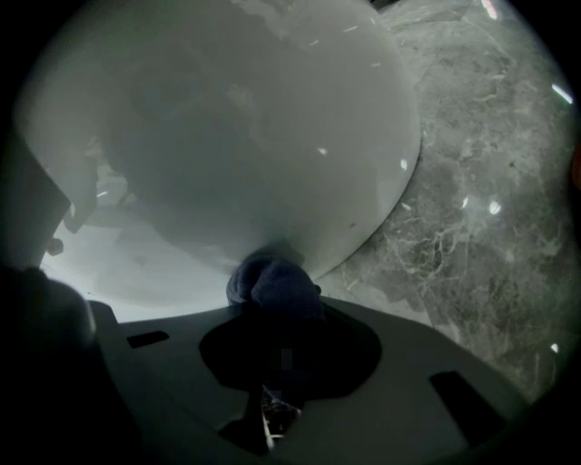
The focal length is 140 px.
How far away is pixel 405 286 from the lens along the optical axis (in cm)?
12.4

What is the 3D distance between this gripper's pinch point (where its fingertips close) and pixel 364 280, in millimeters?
127

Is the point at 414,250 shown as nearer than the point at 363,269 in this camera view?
Yes

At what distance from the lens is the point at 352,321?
0.064 metres

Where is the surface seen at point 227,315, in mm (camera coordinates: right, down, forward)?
(-38, 49, 67)

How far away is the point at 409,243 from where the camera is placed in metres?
0.127

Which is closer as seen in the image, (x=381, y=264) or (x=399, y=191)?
(x=399, y=191)

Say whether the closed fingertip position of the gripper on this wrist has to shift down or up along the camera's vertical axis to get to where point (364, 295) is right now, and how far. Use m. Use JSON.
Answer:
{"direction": "down", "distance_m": 0.038}

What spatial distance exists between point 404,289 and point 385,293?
2.6 centimetres

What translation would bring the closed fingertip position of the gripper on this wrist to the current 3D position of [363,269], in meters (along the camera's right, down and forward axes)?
(0.106, 0.002, 0.071)

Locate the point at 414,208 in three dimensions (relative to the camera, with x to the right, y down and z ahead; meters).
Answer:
(0.137, -0.025, 0.124)

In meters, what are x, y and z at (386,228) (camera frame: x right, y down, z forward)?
(0.118, -0.003, 0.155)

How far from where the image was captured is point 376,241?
166 millimetres

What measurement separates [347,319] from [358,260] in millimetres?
138

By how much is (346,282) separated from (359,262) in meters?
0.040

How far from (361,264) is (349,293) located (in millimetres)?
51

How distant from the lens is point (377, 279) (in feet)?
0.517

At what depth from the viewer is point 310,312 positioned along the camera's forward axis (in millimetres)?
77

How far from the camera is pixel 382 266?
15.4 centimetres

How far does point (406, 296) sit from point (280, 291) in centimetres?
14.6

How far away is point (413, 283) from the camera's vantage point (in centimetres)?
11.7

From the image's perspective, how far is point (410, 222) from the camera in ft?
0.419

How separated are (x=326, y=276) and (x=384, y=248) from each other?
119mm
